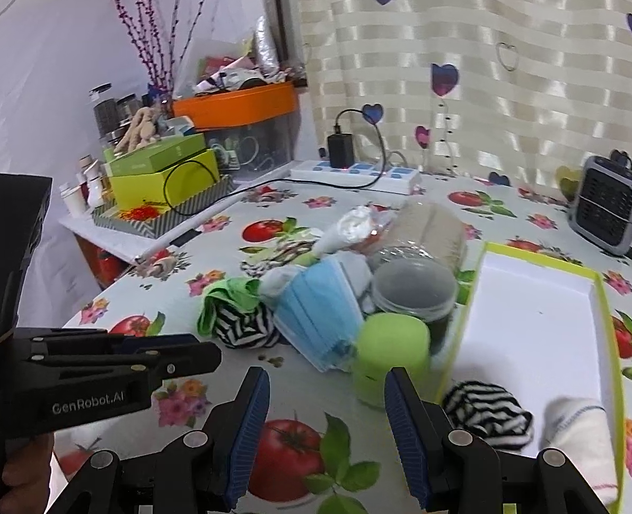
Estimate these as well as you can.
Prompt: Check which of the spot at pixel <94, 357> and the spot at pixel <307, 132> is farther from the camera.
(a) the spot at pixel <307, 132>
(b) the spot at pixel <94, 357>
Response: a

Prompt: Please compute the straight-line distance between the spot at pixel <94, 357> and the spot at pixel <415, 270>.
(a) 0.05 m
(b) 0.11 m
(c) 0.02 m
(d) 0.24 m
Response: d

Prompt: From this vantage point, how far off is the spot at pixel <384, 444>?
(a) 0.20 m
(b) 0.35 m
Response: a

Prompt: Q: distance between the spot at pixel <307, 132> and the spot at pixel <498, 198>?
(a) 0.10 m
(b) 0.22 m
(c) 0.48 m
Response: c

